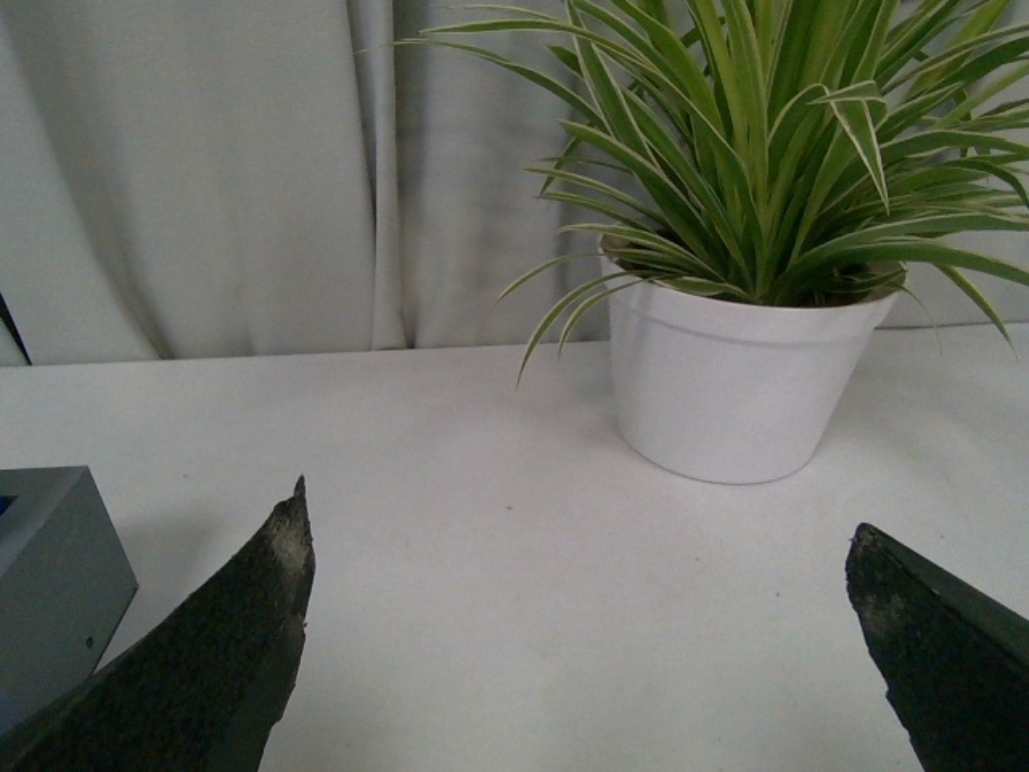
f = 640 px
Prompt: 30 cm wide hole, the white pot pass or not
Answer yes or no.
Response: Yes.

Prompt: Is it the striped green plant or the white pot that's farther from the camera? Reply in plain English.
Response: Comparing how far the striped green plant and the white pot are from the camera, the farther is the white pot.

